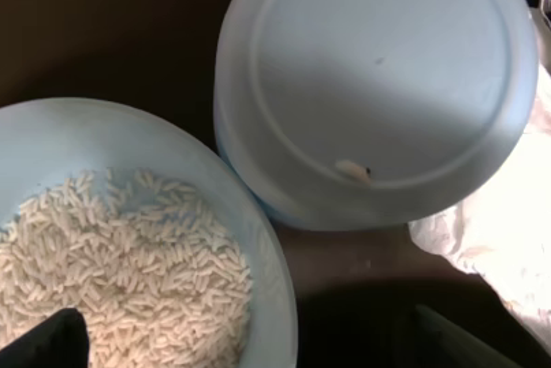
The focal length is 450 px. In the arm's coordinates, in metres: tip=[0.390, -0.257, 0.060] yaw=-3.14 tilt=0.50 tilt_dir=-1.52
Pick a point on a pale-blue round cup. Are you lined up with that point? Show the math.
Pale-blue round cup: pixel (12, 152)
Spot straight below the gripper: (244, 281)
Error right in the image ~ -0.066 m
Error up in the image ~ 0.040 m
Image right, in the arm's axes = (cos(yaw), sin(yaw)) = (cos(-3.14), sin(-3.14)) = (-1.000, -0.002)
Image up, in the arm's axes = (-sin(yaw), cos(yaw)) = (0.002, -1.000)
Move = error right * image right + error up * image up = -0.066 * (-1.000, -0.002) + 0.040 * (0.002, -1.000) = (0.066, -0.040) m
New position = tip + move = (0.390, -0.257) + (0.066, -0.040) = (0.456, -0.297) m
Length of the move = sqrt(0.066**2 + (-0.040)**2) = 0.077 m
Lined up (within 0.02 m)? 0.077 >= 0.02, so no
